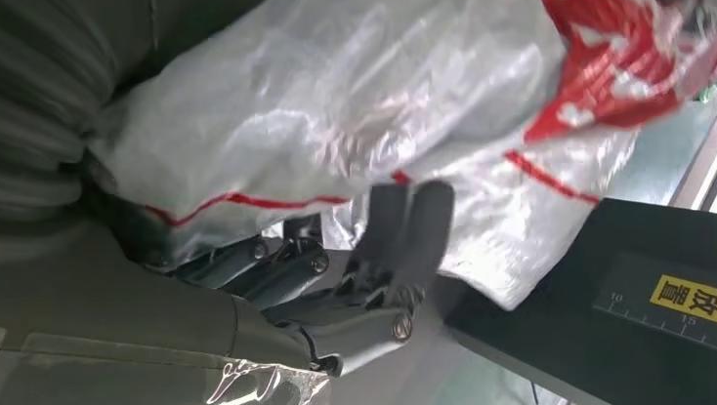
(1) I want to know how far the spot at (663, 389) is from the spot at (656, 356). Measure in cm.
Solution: around 1.8 centimetres
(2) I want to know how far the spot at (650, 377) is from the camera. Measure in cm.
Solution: around 21.5 centimetres
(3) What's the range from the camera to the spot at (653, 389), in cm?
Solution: around 21.0 centimetres
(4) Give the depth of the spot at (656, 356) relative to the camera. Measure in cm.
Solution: around 21.9 centimetres
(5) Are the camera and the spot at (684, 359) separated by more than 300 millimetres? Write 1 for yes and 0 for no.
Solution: 0
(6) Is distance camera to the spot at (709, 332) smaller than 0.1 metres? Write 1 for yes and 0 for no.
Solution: 0
